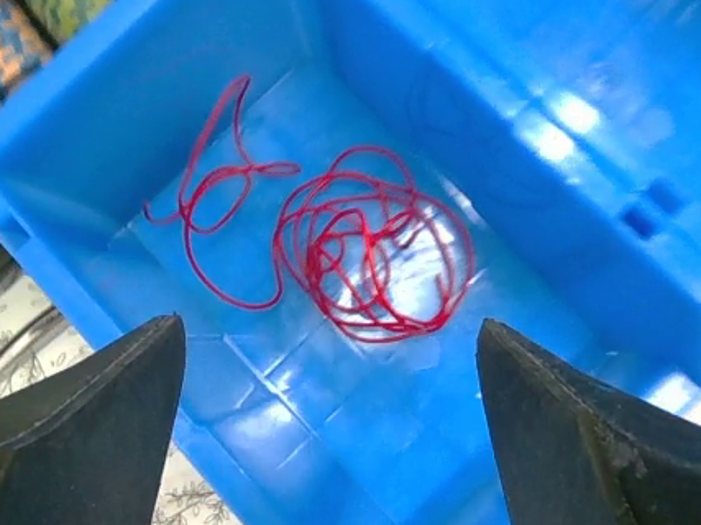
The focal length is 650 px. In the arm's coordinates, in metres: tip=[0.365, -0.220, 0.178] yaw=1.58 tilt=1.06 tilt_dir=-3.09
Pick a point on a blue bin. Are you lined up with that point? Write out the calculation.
Blue bin: at (596, 156)
Spot straight below the gripper: (359, 356)
Offset right in the image ≈ 0.077 m
Offset up in the image ≈ 0.055 m
Image right, in the arm's axes = (cos(yaw), sin(yaw)) = (cos(1.58), sin(1.58)) = (-0.009, 1.000)
Image up, in the arm's axes = (-sin(yaw), cos(yaw)) = (-1.000, -0.009)
Move = offset right × image right + offset up × image up = 0.077 × (-0.009, 1.000) + 0.055 × (-1.000, -0.009) = (-0.056, 0.077) m
Goal = tip + move = (0.365, -0.220) + (-0.056, 0.077) = (0.309, -0.143) m
Distance to move = √((-0.056)² + 0.077²) = 0.095 m
Lined up (within 0.02 m)? 0.095 ≥ 0.02, so no
